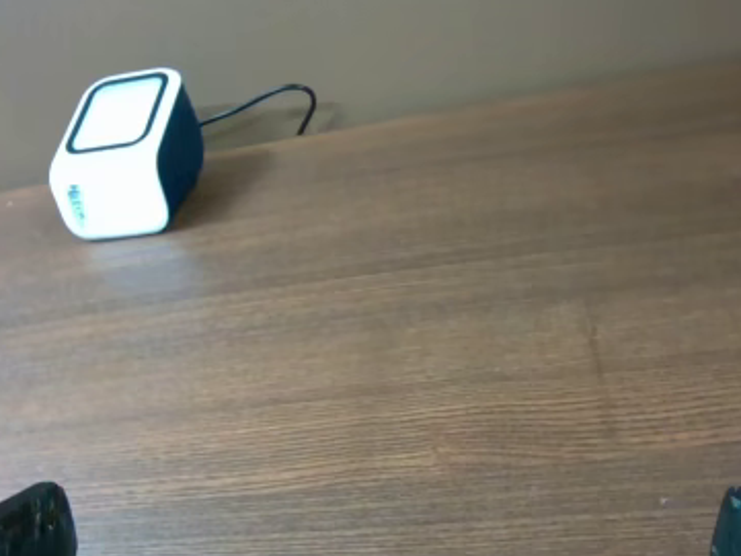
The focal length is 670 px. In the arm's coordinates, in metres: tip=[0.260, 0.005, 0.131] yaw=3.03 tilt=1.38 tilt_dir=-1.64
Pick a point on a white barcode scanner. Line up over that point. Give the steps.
White barcode scanner: pixel (128, 159)
Where the gripper would land: below the image
Offset right in the image ≈ -0.215 m
Offset up in the image ≈ 0.374 m
Image right, in the arm's axes = (cos(yaw), sin(yaw)) = (cos(3.03), sin(3.03)) = (-0.994, 0.111)
Image up, in the arm's axes = (-sin(yaw), cos(yaw)) = (-0.111, -0.994)
Move = offset right · image right + offset up · image up = -0.215 · (-0.994, 0.111) + 0.374 · (-0.111, -0.994) = (0.172, -0.396) m
Target = tip + move = (0.260, 0.005) + (0.172, -0.396) = (0.432, -0.391) m
Length of the move = √(0.172² + (-0.396)²) = 0.432 m
Lined up before the move (within 0.02 m)? 0.432 ≥ 0.02, so no
